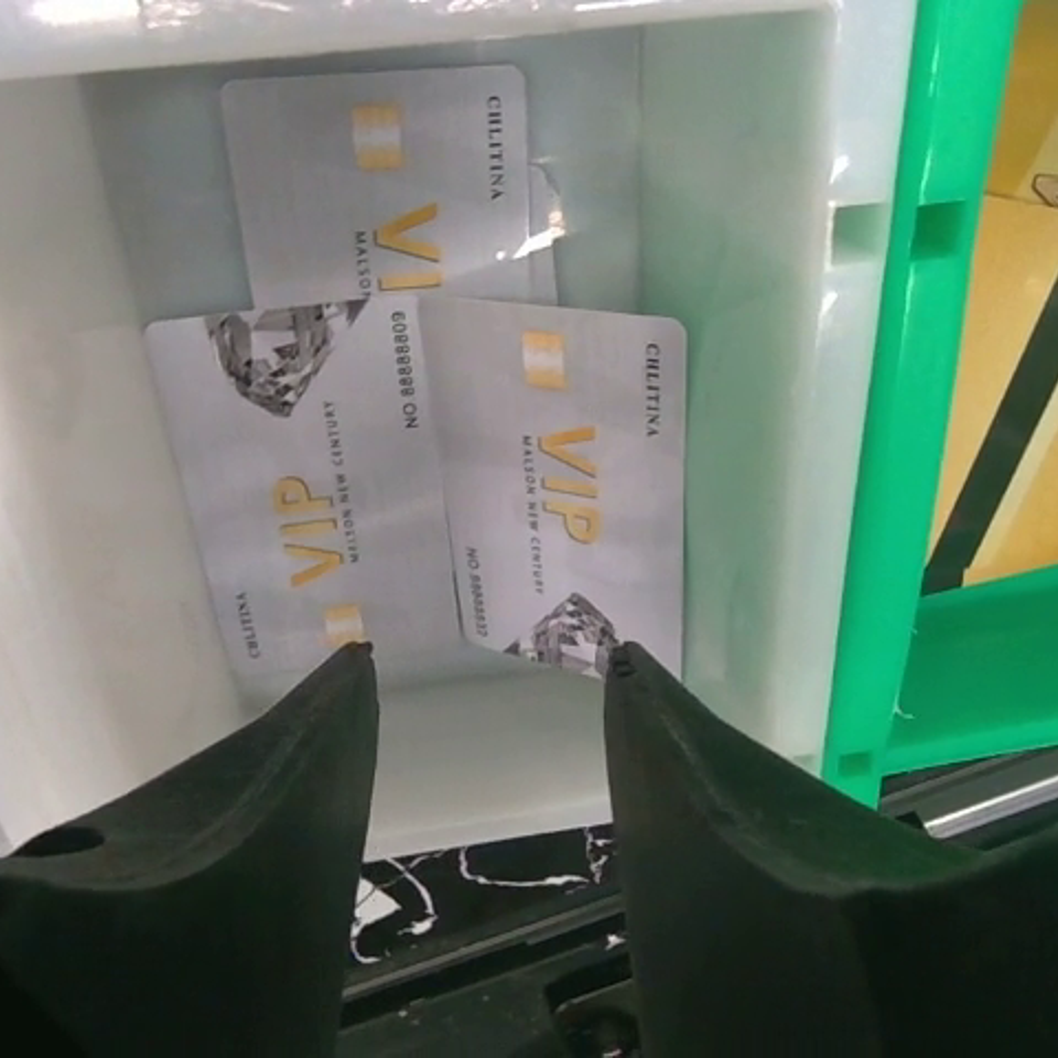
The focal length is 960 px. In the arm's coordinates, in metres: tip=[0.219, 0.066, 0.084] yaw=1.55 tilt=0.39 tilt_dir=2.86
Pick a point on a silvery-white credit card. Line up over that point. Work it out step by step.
Silvery-white credit card: pixel (378, 155)
Where the gripper would land: (454, 483)
Error right in the image ~ -0.012 m
Error up in the image ~ 0.066 m
Image right, in the arm's axes = (cos(yaw), sin(yaw)) = (cos(1.55), sin(1.55)) = (0.021, 1.000)
Image up, in the arm's axes = (-sin(yaw), cos(yaw)) = (-1.000, 0.021)
Move = error right * image right + error up * image up = -0.012 * (0.021, 1.000) + 0.066 * (-1.000, 0.021) = (-0.066, -0.011) m
Goal = tip + move = (0.219, 0.066) + (-0.066, -0.011) = (0.153, 0.055) m
Distance to move = sqrt((-0.066)**2 + (-0.011)**2) = 0.067 m
Lined up before moving (within 0.02 m)? 0.067 >= 0.02, so no
